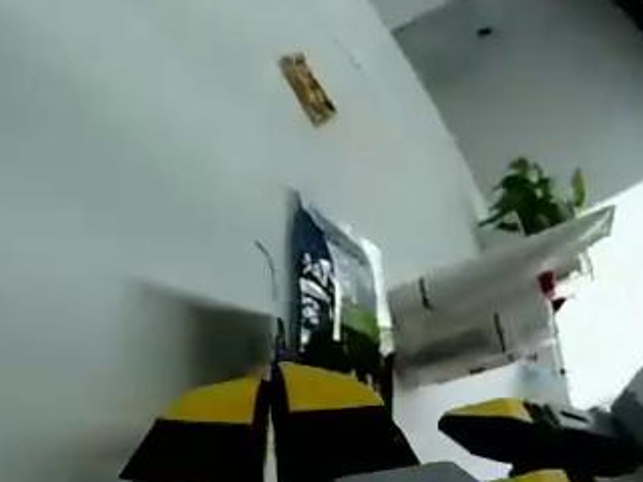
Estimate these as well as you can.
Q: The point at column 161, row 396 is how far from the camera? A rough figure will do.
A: Roughly 13 cm from the viewpoint.
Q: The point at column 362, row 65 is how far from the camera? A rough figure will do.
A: Roughly 57 cm from the viewpoint.
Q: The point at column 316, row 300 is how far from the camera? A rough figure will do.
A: Roughly 23 cm from the viewpoint.
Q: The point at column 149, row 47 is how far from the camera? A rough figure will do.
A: Roughly 18 cm from the viewpoint.
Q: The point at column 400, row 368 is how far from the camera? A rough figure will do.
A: Roughly 31 cm from the viewpoint.
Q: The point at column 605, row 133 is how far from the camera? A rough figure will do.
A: Roughly 235 cm from the viewpoint.
